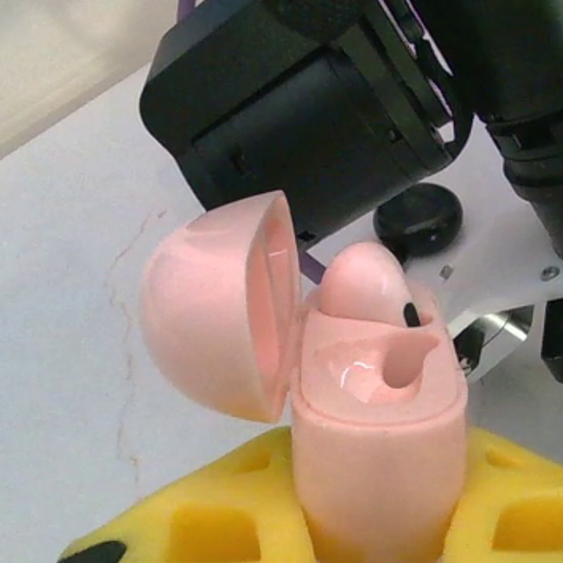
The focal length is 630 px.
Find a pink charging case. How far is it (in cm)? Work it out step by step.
Location: (368, 370)
Edges: (199, 217), (450, 516)
Size in pixels = sqrt((450 - 199)^2 + (516 - 217)^2) = 390 px
Actual size: about 4.6 cm
Depth = focal length * actual size / size in pixels = 630 * 4.6 / 390 = 7.4 cm
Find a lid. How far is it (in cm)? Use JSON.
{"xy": [221, 283], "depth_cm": 6.7}
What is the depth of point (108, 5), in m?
0.645
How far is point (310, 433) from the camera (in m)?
0.066
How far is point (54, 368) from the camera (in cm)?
32.6
